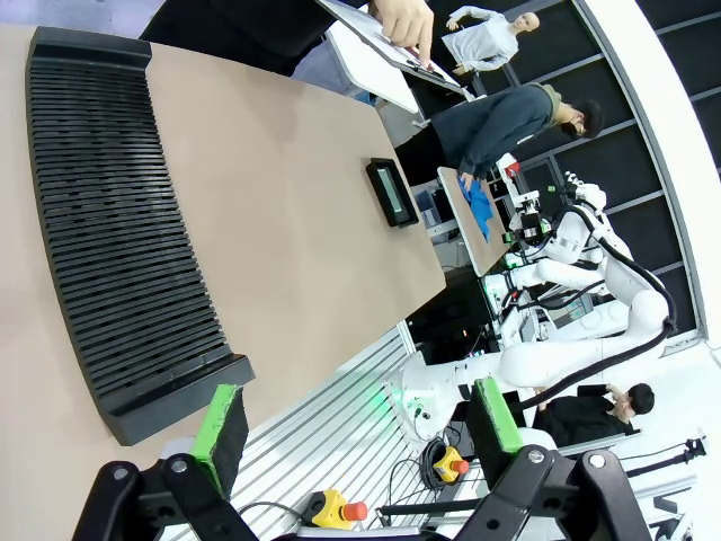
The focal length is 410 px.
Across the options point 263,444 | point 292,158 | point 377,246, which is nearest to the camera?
point 263,444

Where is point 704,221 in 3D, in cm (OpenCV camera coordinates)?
(371.1, -59.4, 323.5)

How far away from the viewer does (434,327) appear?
2359 mm

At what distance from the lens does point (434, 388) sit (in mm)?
1035

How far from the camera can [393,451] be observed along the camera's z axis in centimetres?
96.6

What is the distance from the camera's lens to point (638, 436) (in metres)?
2.592

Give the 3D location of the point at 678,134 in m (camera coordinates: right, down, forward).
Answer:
(3.381, -1.505, 3.187)

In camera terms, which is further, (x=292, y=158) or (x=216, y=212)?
(x=292, y=158)

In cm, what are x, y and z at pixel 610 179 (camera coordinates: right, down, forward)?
(283.5, -109.8, 393.5)

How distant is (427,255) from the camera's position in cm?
114.0

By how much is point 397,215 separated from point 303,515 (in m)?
0.720

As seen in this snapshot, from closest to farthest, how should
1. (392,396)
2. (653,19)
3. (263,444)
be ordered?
(263,444)
(392,396)
(653,19)

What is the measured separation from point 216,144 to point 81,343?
1.237 ft

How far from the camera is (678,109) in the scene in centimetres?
311.4

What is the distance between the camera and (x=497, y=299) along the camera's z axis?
2.088 metres

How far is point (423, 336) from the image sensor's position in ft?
7.963

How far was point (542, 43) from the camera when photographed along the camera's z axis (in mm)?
3798

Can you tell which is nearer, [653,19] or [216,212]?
[216,212]

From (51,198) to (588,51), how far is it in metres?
4.984

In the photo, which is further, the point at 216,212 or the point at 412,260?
the point at 412,260

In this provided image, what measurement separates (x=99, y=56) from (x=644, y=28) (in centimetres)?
493.9

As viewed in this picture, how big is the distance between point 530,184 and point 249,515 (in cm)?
469.6

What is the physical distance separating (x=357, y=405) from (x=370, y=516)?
10.32 inches
